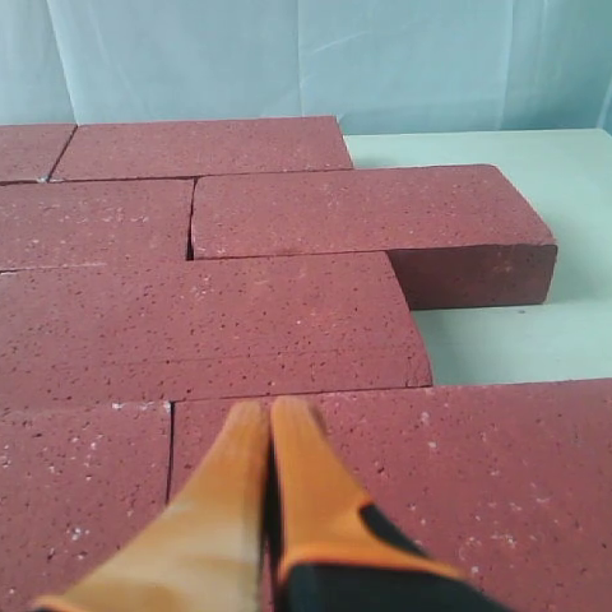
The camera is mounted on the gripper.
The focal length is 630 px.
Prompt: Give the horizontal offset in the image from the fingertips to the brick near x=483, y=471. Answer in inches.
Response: right 3.4 inches

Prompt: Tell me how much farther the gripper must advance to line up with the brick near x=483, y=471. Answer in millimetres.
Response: 111 millimetres

